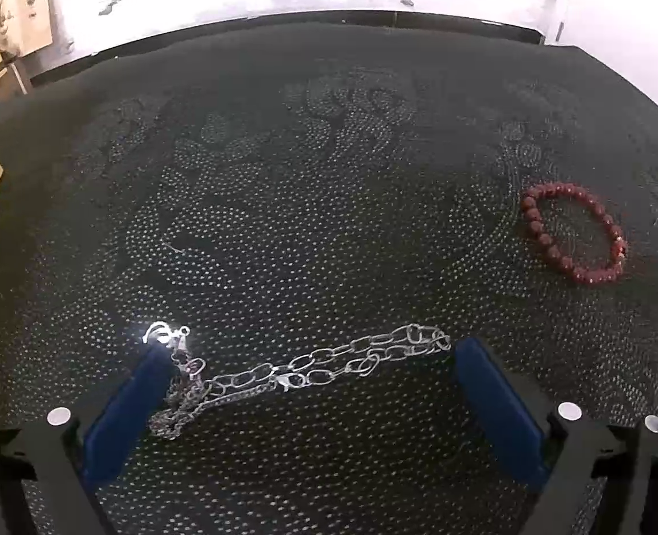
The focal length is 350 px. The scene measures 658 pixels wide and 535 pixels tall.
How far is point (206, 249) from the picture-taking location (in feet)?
0.45

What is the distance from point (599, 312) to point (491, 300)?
0.06 meters

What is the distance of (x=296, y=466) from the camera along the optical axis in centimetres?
9.7

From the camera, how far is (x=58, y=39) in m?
0.93

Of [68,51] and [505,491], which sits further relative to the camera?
[68,51]

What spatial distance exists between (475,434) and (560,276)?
80 millimetres

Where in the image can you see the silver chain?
(299, 371)

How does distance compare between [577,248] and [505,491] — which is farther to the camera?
[577,248]

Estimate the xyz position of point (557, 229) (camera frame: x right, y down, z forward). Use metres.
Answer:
(0.114, -0.017, 0.149)

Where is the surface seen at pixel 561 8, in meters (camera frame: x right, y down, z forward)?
(1.121, -1.167, 1.041)

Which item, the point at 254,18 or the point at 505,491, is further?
the point at 254,18

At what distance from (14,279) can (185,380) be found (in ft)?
0.37

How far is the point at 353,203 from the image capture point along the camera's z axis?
15.2 centimetres

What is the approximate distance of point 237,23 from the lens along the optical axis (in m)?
1.13

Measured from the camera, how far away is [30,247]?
0.14m

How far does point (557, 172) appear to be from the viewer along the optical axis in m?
0.17

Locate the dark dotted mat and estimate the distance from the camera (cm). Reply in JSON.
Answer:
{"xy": [310, 167], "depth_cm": 16.4}

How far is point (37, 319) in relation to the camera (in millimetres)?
115

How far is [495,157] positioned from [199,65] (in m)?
0.22
